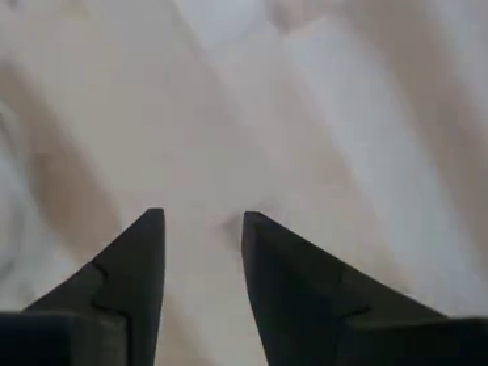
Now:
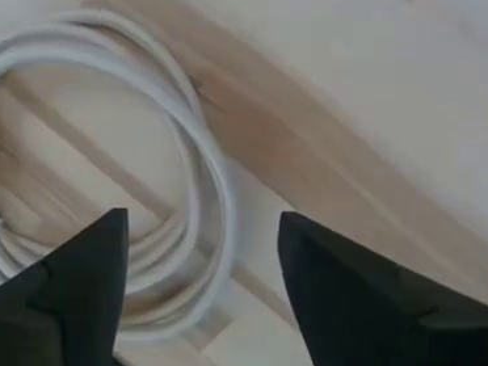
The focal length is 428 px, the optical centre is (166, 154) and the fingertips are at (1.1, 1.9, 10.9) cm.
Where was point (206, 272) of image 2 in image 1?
[0, 282]
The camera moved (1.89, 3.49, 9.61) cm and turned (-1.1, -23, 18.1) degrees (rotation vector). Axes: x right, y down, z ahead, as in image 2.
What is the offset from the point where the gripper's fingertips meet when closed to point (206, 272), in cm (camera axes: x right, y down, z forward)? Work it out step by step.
In image 1: (0, 282)
Lens distortion: small, but the parallax is too slight for a reliable depth
Depth ≈ 18.7 cm
Right of the camera = (x − centre x) × depth ÷ focal length = (206 − 166) × 18.7 ÷ 428 = 1.7 cm
Down from the camera = (y − centre y) × depth ÷ focal length = (272 − 154) × 18.7 ÷ 428 = 5.2 cm
Offset = (right, down, depth) − fingertips = (1.7, 5.2, 18.7) − (1.1, 1.9, 10.9) = (0.6, 3.3, 7.8) cm
If I closed now, would that point be between the fingertips? no
